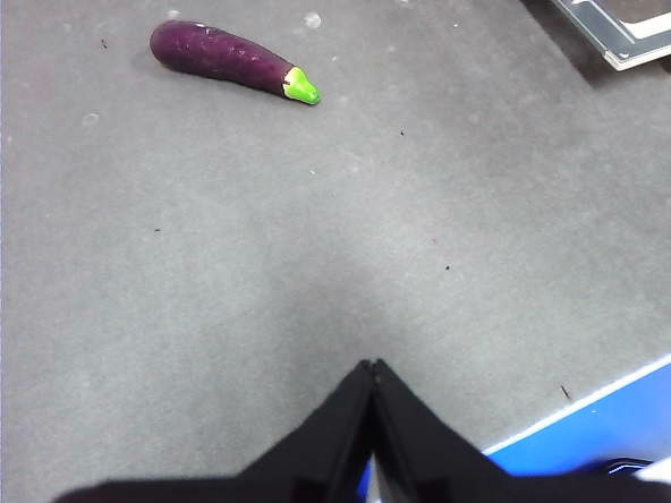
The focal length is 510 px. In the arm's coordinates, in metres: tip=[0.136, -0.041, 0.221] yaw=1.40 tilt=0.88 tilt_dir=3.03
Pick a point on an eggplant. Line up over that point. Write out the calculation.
Eggplant: at (232, 58)
Where the gripper would land: (398, 500)
Offset right in the picture ≈ -0.132 m
Offset up in the picture ≈ 0.350 m
Picture right, in the arm's axes = (cos(yaw), sin(yaw)) = (cos(1.40), sin(1.40)) = (0.170, 0.985)
Picture up, in the arm's axes = (-sin(yaw), cos(yaw)) = (-0.985, 0.170)
Move = offset right × picture right + offset up × picture up = -0.132 × (0.170, 0.985) + 0.350 × (-0.985, 0.170) = (-0.367, -0.071) m
Goal = tip + move = (0.136, -0.041) + (-0.367, -0.071) = (-0.231, -0.112) m
Length of the move = √((-0.367)² + (-0.071)²) = 0.374 m
Lined up before the move (within 0.02 m)? 0.374 ≥ 0.02, so no
